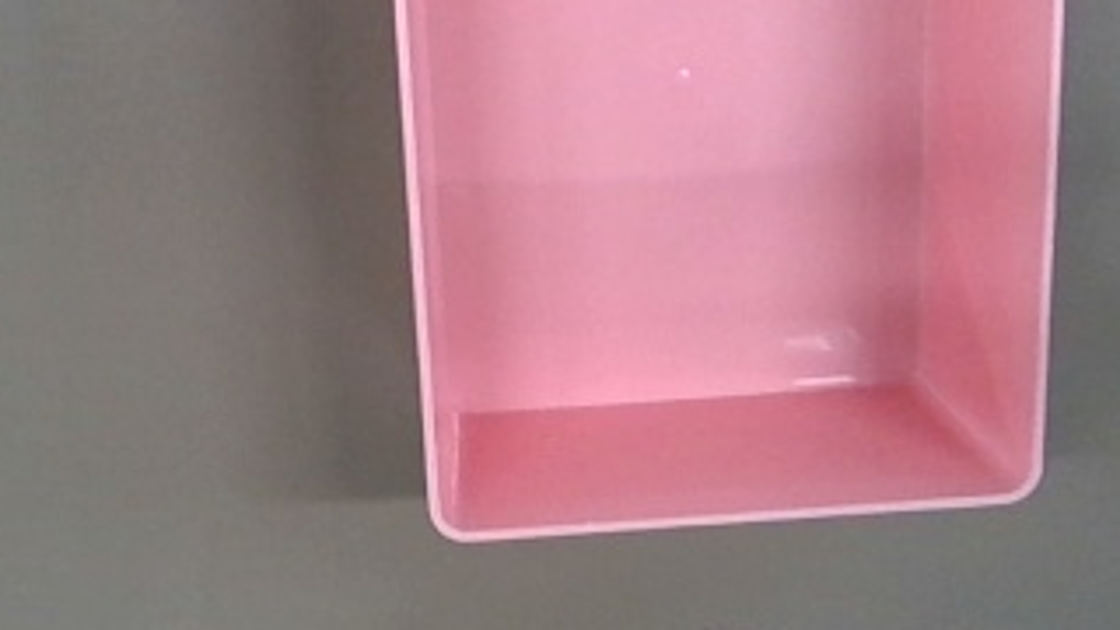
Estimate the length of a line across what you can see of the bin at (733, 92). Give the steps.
Actual size: about 25.8 cm
Edges: (403, 115), (1063, 72)
Apparent size = sqrt((1063 - 403)^2 + (115 - 72)^2) = 661 px
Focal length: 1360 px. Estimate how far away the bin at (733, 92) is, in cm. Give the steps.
Depth = focal length * actual size / apparent size = 1360 * 25.8 / 661 = 53.1 cm
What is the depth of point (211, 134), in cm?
59.1
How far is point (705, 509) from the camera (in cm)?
52.9
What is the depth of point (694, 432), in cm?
59.0
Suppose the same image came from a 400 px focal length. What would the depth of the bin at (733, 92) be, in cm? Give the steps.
Depth = focal length * actual size / apparent size = 400 * 25.8 / 661 = 15.6 cm
